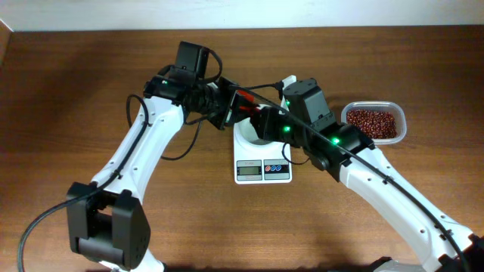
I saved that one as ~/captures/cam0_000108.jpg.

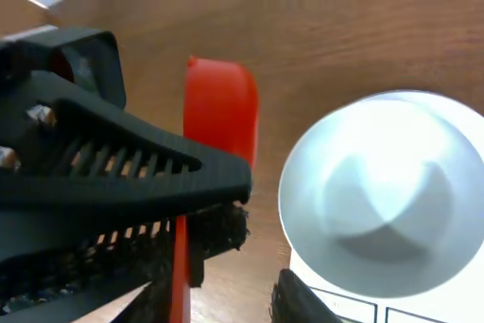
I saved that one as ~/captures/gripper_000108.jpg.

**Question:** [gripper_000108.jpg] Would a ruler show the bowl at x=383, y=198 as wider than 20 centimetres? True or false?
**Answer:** False

